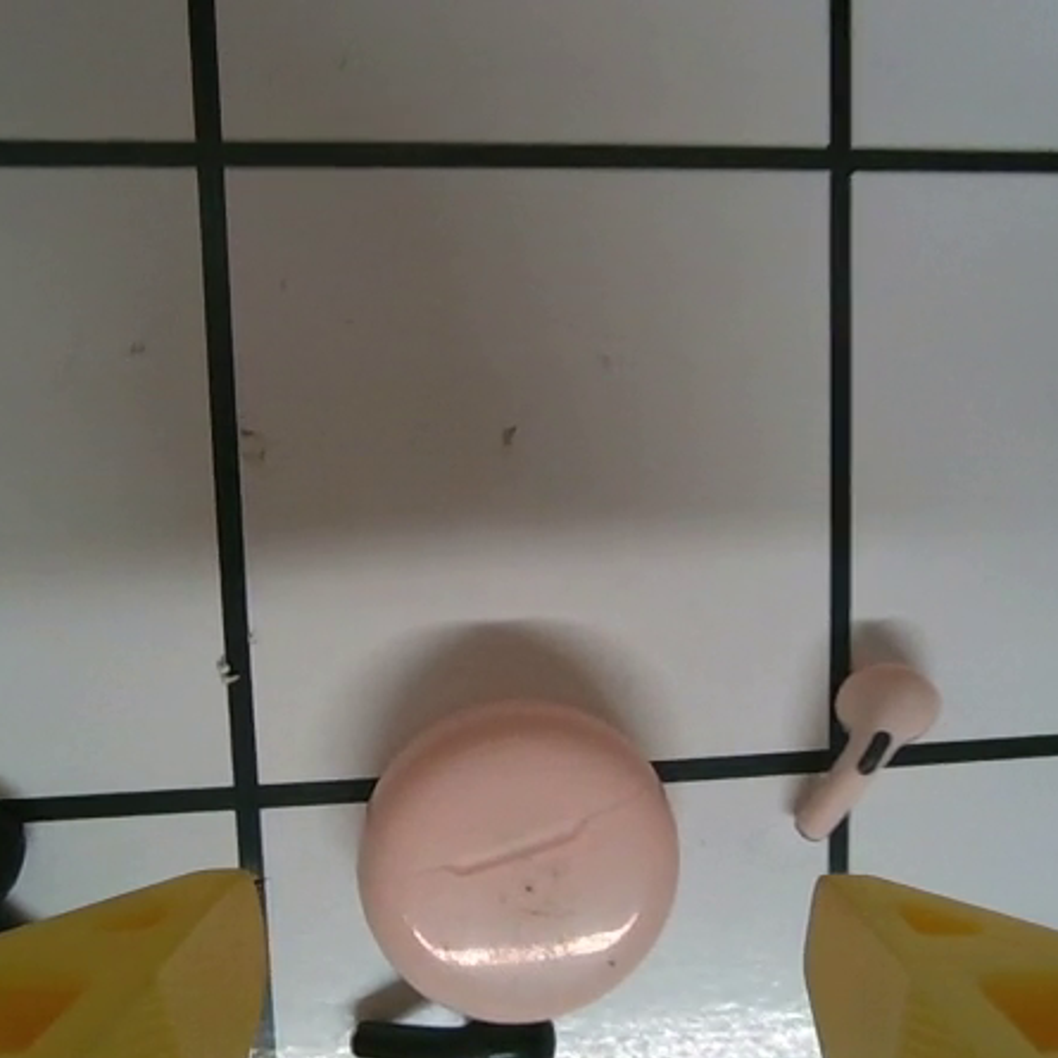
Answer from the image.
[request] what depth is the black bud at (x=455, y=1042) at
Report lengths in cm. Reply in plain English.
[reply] The depth of the black bud at (x=455, y=1042) is 15.2 centimetres.
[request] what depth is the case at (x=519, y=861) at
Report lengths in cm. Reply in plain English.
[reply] The depth of the case at (x=519, y=861) is 13.6 centimetres.
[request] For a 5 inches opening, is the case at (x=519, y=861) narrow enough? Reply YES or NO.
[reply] YES
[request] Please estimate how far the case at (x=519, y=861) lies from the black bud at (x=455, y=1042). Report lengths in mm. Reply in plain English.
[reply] In the real scene, the case at (x=519, y=861) and the black bud at (x=455, y=1042) are separated by 39 millimetres, point to point.
